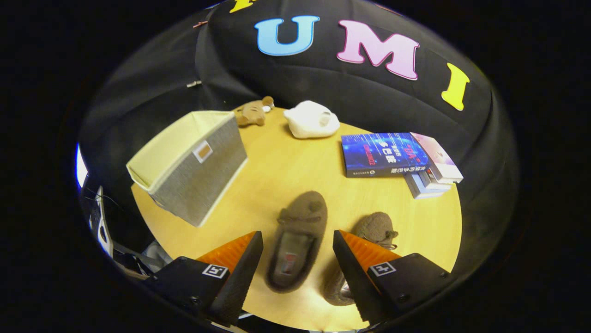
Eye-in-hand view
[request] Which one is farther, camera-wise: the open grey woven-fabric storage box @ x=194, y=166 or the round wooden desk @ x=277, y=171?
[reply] round wooden desk
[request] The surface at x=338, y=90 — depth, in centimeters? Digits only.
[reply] 57
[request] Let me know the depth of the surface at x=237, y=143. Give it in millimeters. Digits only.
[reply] 361
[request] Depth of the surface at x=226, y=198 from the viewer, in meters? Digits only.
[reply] 0.35
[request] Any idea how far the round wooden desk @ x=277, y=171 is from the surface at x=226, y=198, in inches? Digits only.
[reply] 6
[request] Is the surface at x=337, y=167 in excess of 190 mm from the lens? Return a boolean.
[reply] true
